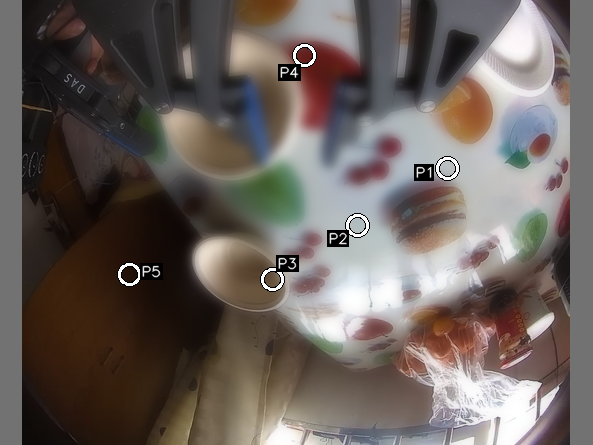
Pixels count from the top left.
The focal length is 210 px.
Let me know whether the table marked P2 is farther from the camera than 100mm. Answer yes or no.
Yes
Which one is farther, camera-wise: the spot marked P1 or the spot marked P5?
The spot marked P5
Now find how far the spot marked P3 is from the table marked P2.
136mm
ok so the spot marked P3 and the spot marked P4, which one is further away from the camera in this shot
The spot marked P3
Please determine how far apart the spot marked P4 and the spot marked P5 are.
900mm
